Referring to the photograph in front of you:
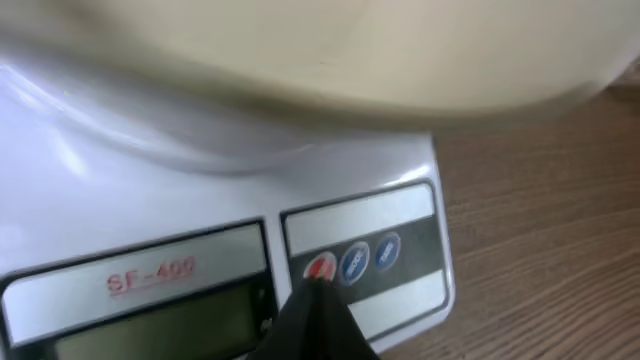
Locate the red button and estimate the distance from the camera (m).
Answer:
[319,263], 0.112 m

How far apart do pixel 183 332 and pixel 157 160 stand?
0.050m

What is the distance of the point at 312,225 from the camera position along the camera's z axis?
0.365ft

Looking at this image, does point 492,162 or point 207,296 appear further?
point 492,162

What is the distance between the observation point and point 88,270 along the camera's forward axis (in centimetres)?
8.4

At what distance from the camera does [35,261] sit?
0.080m

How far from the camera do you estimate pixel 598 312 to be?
0.661 feet

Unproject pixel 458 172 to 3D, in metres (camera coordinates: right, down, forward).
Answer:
(0.073, -0.005, 0.172)

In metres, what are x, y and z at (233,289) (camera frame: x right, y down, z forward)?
(-0.027, 0.033, 0.099)

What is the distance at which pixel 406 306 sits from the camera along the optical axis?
0.128 meters

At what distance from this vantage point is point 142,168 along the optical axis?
0.091 metres

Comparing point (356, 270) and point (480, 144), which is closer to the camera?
point (356, 270)

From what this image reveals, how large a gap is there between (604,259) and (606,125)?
0.331ft

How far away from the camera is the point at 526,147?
199 millimetres

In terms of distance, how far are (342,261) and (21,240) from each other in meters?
0.090

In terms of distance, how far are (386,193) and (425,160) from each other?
25mm

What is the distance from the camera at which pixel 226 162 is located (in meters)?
0.102

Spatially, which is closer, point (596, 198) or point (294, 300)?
point (294, 300)
